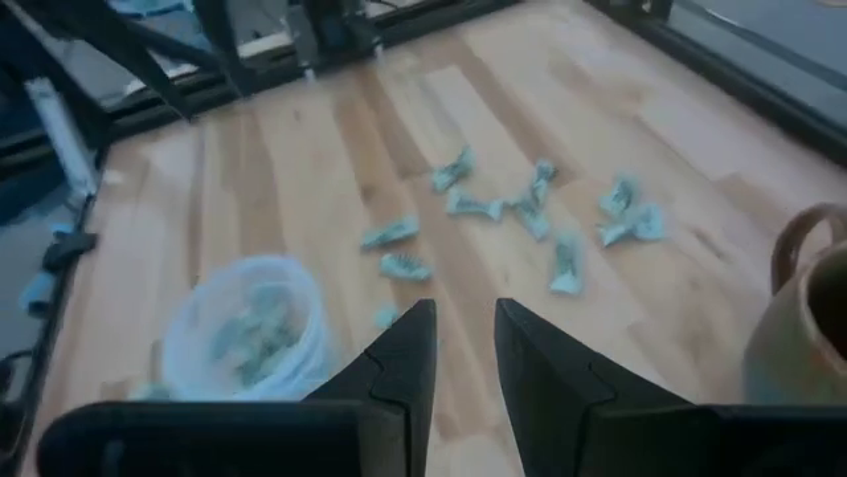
the brown mug fingertip range:
18.9 cm
